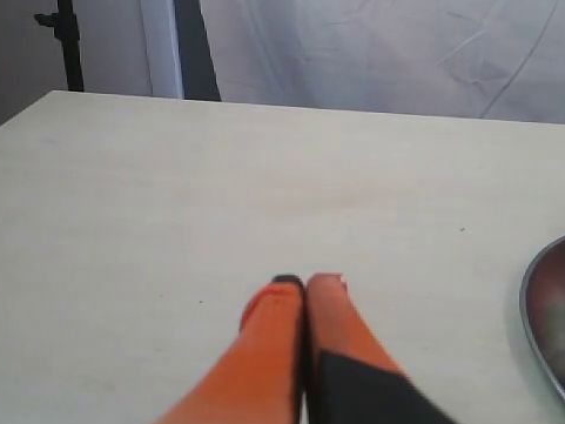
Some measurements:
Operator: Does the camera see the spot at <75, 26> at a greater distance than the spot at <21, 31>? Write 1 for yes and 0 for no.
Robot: 0
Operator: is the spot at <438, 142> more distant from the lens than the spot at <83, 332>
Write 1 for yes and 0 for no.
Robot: 1
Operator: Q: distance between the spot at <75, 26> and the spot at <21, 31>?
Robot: approximately 36.4cm
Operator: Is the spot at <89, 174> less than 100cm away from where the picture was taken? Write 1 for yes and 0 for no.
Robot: 1
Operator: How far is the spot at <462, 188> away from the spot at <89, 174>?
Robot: approximately 35.1cm
